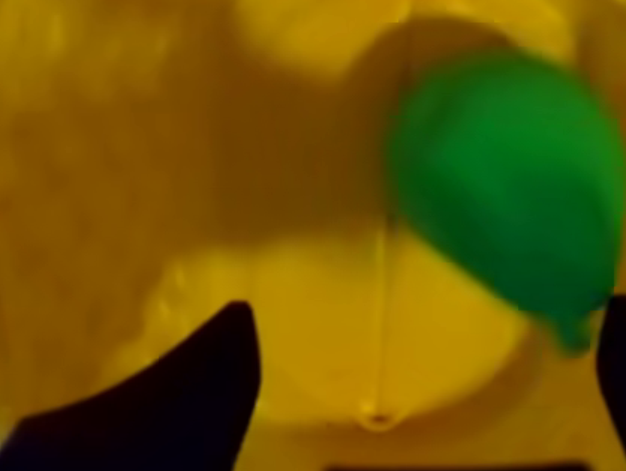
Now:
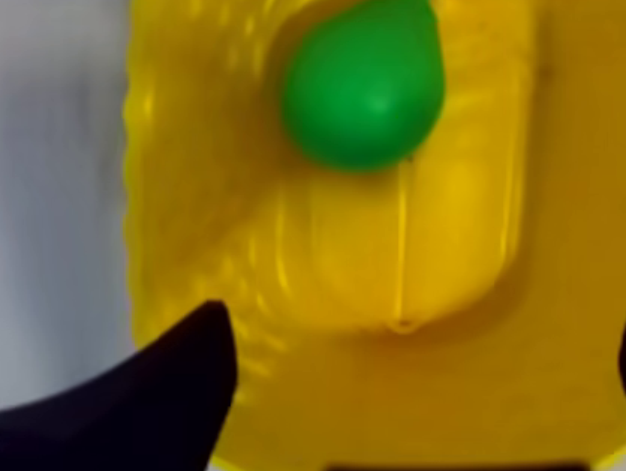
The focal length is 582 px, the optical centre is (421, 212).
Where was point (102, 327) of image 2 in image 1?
hidden
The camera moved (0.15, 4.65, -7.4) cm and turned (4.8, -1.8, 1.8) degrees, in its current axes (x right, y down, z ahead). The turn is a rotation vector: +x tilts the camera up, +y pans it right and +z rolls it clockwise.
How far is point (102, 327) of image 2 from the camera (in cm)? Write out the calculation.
Match in image 1: hidden, so can't triangulate
Depth ≈ 28.7 cm
